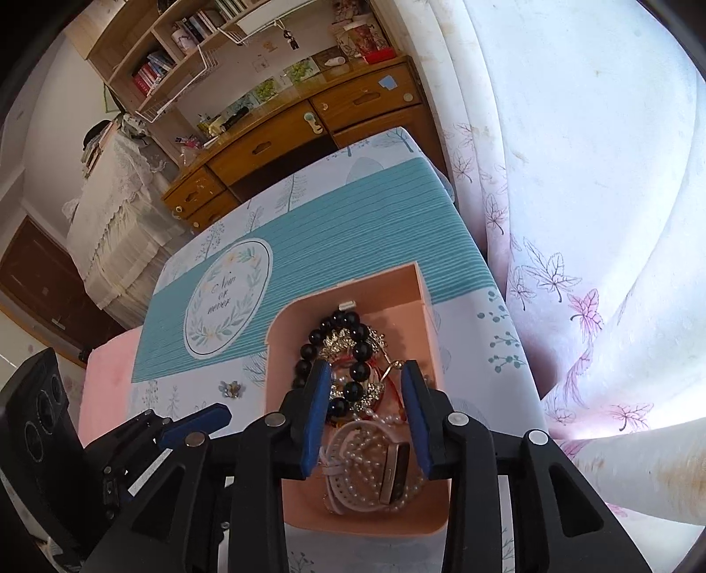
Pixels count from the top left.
### Which of these two is further from the camera: the spot at pixel (x=263, y=443), the spot at pixel (x=359, y=395)?
the spot at pixel (x=359, y=395)

### So how far away from us is the spot at pixel (x=493, y=438) in this picture? A rough figure will do.
7 cm

### distance from the spot at pixel (x=359, y=395) to the spot at pixel (x=493, y=438)? A rough figure will do.
12 cm

### what is distance of the spot at pixel (x=187, y=106) to the camera
A rough figure will do.
98 cm

